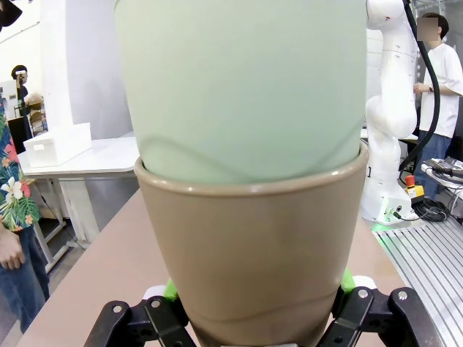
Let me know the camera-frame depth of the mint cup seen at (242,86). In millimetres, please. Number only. 53
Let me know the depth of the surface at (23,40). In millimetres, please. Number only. 2677
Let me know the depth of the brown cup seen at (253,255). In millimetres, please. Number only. 67
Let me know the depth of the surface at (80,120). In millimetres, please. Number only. 1734
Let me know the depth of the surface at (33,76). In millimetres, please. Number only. 2735
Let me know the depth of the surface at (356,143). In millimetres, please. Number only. 68
